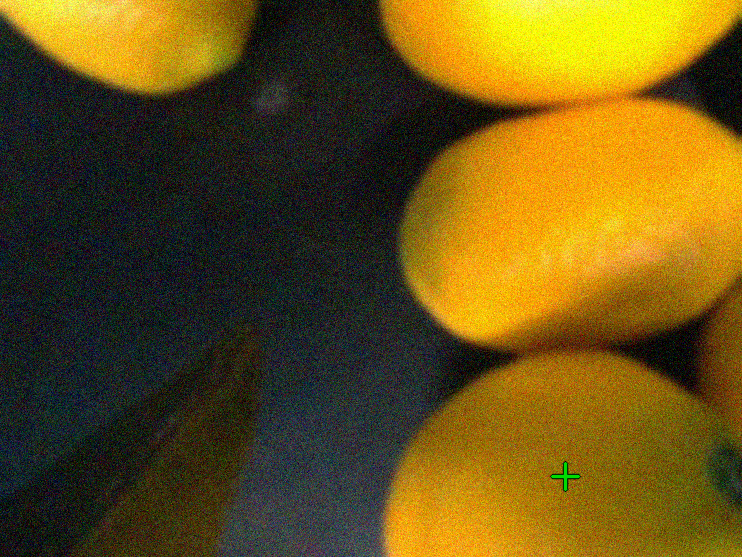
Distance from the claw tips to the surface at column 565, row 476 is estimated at 21 mm.
